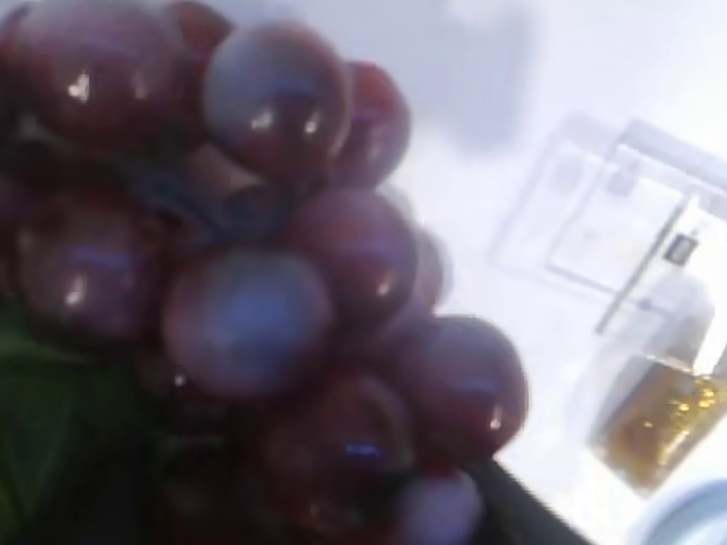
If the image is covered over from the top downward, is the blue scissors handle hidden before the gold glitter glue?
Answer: no
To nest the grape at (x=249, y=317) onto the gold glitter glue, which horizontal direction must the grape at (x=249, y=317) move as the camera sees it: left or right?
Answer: right
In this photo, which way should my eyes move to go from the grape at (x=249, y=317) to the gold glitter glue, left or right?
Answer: right
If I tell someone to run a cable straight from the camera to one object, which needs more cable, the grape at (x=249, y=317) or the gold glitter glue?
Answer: the gold glitter glue
